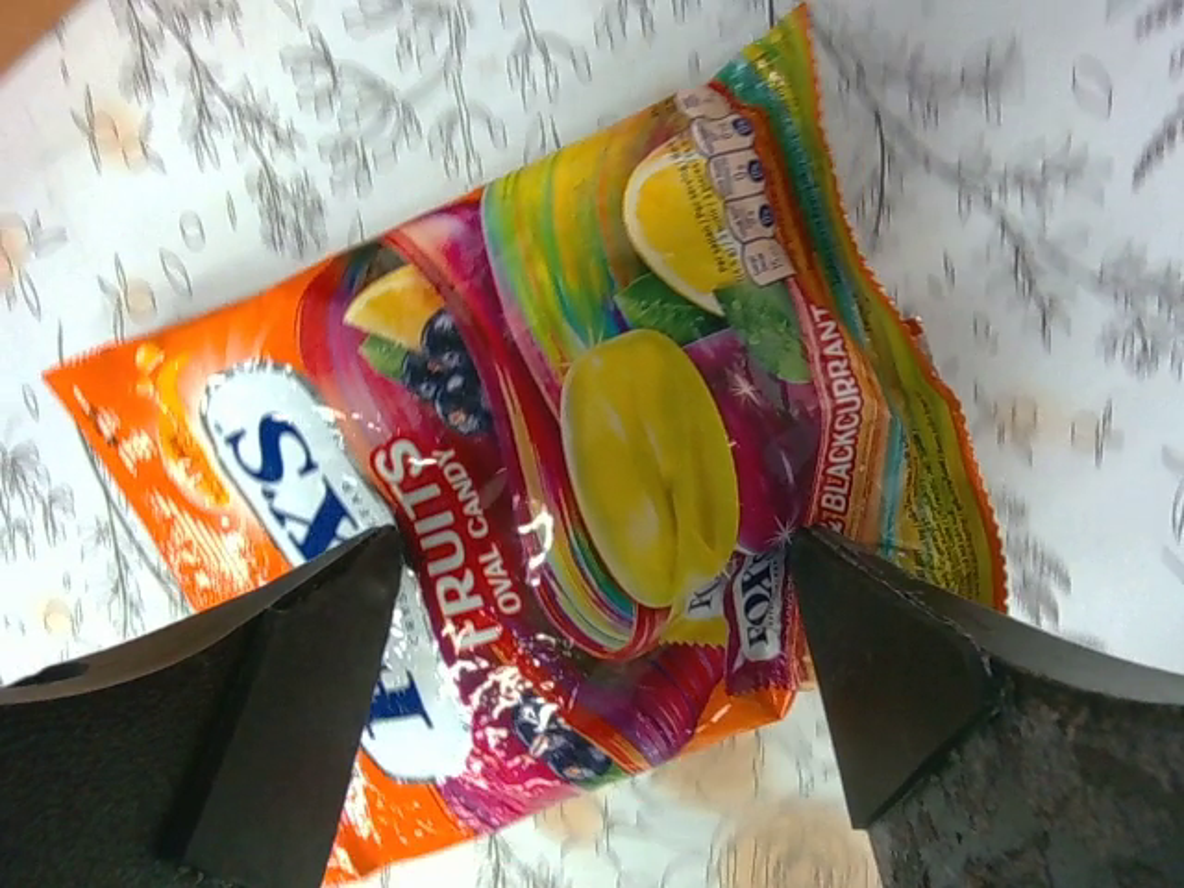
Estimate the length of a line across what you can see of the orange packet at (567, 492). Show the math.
Actual span ≈ 12.1 cm
Edges: (434, 213), (691, 750)
Span in the image = √((691 - 434)² + (750 - 213)²) = 595 px
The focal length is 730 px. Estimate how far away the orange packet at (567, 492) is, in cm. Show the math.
Depth = focal length · actual span / span in the image = 730 · 12.1 / 595 = 14.8 cm
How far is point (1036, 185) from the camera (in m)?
0.145
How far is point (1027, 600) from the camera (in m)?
0.156
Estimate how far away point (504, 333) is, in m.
0.137
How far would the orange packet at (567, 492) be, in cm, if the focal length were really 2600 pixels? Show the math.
Depth = focal length · actual span / span in the image = 2600 · 12.1 / 595 = 52.9 cm
